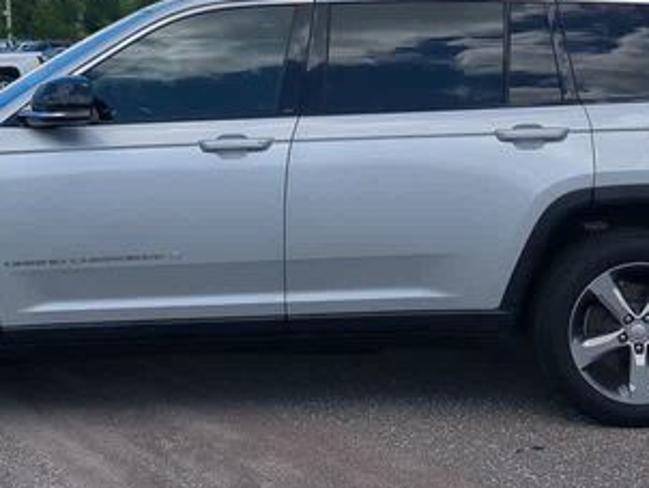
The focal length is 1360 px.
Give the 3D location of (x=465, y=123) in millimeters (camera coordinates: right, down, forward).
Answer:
(547, -469, 5273)

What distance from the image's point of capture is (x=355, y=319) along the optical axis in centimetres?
534

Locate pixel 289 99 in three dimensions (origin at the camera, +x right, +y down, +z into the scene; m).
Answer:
(-0.14, -0.56, 5.29)

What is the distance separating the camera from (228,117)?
525 centimetres

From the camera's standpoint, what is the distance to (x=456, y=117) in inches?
208

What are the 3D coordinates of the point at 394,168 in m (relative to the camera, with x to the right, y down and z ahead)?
(0.27, -0.29, 5.22)

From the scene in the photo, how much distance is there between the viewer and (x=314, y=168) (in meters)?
5.20

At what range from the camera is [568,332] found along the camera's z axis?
5366mm

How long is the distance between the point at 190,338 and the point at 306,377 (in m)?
1.09

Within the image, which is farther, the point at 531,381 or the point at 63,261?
the point at 531,381

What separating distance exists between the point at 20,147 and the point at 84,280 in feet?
1.87

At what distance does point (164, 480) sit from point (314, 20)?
188cm

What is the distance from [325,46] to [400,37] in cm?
30

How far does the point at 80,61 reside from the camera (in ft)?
17.4

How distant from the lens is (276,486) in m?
4.78

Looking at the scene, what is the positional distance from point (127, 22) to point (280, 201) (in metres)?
0.99

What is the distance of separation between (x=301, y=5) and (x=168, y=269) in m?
1.18

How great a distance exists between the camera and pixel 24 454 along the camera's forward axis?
516 cm

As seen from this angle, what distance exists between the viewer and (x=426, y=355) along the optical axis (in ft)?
21.9
